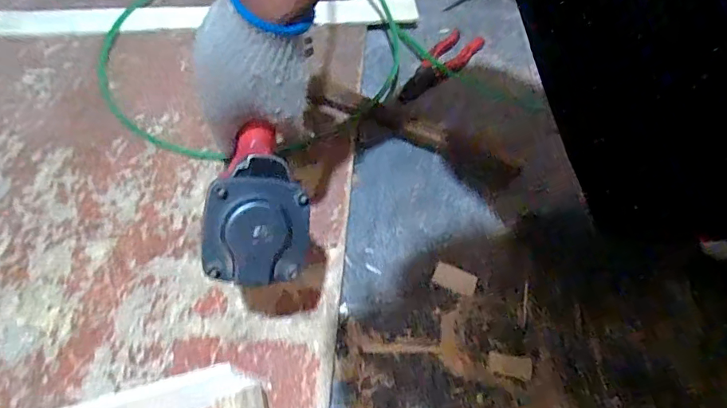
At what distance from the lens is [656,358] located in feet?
1.456

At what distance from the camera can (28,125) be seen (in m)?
0.662

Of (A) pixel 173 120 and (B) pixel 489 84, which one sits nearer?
(A) pixel 173 120

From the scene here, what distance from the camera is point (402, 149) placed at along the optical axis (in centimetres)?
63.7

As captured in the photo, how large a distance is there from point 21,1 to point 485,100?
94.5 centimetres

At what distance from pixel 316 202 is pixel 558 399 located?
0.323 meters

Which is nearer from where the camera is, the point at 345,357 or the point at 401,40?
the point at 345,357

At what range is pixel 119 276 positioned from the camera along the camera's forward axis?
504 millimetres

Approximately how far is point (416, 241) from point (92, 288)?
1.158 ft

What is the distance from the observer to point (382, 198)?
0.587m

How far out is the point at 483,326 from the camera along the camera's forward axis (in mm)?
482

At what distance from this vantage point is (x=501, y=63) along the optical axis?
75.5 centimetres

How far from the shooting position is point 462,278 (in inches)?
20.34

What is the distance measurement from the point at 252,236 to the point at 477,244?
0.960ft

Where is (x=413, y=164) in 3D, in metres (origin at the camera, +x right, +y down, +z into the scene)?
(0.066, -0.052, 0.625)

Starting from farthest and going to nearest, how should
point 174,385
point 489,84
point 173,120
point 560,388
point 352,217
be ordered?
point 489,84
point 173,120
point 352,217
point 560,388
point 174,385

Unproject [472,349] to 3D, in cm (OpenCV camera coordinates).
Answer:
(10.8, 14.5, 47.0)

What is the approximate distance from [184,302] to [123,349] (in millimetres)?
68

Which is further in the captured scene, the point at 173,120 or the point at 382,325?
the point at 173,120

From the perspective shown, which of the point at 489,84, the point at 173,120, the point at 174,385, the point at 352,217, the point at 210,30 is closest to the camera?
the point at 210,30

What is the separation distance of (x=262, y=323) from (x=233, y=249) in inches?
6.04

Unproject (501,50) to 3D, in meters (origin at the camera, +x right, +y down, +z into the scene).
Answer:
(0.224, -0.249, 0.767)

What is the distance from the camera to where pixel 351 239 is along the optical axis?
21.46 inches
